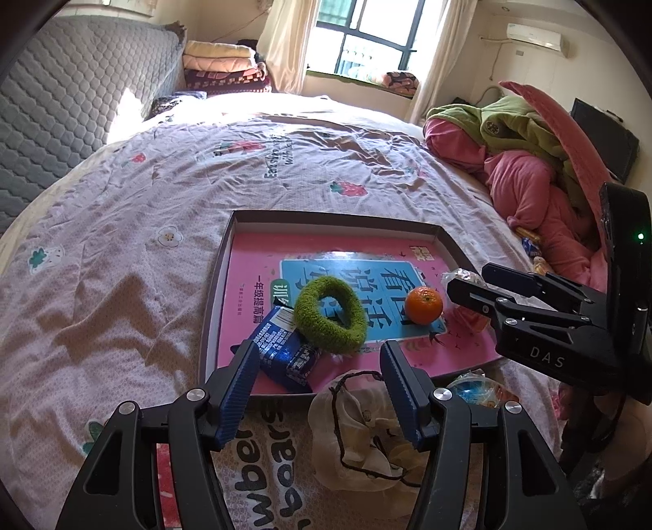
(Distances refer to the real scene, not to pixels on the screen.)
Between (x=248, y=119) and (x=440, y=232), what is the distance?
67.6 cm

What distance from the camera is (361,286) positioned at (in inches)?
10.62

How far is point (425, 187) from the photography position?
1.724 feet

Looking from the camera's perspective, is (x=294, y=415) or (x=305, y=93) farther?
(x=305, y=93)

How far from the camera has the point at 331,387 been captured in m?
0.13

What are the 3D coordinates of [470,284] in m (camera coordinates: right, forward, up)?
(0.105, 0.156, -0.003)

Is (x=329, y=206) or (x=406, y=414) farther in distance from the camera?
(x=329, y=206)

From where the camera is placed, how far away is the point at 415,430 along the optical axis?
0.217ft

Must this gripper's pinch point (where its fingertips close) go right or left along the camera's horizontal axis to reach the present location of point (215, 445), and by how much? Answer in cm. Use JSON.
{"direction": "left", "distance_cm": 3.3}

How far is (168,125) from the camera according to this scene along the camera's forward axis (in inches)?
21.18

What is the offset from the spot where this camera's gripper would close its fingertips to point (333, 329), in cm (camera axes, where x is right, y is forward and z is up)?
(0.8, 3.9, 0.1)

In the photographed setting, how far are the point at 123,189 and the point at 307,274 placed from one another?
365 millimetres

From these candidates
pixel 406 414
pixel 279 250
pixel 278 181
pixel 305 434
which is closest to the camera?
pixel 406 414

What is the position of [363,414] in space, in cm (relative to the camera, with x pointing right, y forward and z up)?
(2.4, 13.2, -7.9)

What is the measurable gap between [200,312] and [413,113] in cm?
306.5

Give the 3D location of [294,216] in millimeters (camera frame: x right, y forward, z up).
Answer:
(-36, 311, 80)

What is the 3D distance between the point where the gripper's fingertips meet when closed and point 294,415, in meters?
0.07

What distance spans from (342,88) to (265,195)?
2.61 meters

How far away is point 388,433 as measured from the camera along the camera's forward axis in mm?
135

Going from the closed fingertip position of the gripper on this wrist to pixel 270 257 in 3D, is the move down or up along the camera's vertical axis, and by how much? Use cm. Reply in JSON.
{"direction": "up", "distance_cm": 6.0}

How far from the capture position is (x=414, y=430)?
6.7 centimetres

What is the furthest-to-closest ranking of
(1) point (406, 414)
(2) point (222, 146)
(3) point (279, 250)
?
1. (2) point (222, 146)
2. (3) point (279, 250)
3. (1) point (406, 414)

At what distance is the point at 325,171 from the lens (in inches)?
18.52

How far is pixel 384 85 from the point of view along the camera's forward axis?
213.1cm

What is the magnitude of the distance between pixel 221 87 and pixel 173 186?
1.53 metres

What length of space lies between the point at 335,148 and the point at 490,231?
1.389 ft

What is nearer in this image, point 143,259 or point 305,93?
point 143,259
